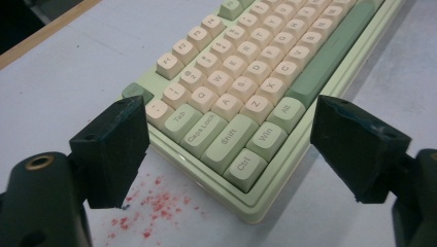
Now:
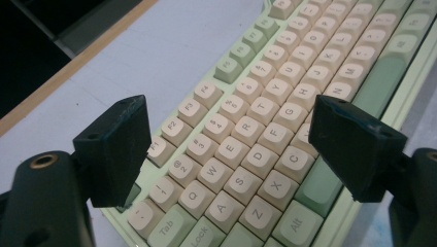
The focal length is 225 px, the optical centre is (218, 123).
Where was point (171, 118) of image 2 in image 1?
[181, 41]
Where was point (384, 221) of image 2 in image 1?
hidden
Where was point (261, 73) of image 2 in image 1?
[259, 11]
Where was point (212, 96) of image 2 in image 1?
[218, 26]
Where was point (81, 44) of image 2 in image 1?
[62, 14]
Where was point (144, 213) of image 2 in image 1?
[160, 107]
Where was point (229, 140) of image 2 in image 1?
[232, 57]
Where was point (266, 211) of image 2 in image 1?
[262, 101]
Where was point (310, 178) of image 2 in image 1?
[297, 81]
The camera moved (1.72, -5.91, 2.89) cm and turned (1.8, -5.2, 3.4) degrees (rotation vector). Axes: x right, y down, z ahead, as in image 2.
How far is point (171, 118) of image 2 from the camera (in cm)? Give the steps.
In image 1: (181, 41)
Lens distortion: small
Corrected for the turn = (181, 41) rotated by (-1.8, 5.2, -3.4) degrees = (198, 51)
Disparity in y = 51 - 118 = -67 px
Pixels from centre = 51 - 123 = -72 px
Depth = (focal length * move down - pixels from centre * move ahead) / disparity = (225 * (-5.91) - (-72) * 2.89) / (-67) = (-1329.75 - (-208.08)) / (-67) = -1121.67 / (-67) = 16.7 cm
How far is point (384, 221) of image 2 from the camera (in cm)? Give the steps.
In image 1: hidden, so can't triangulate
Depth by eye ~ 12.5 cm
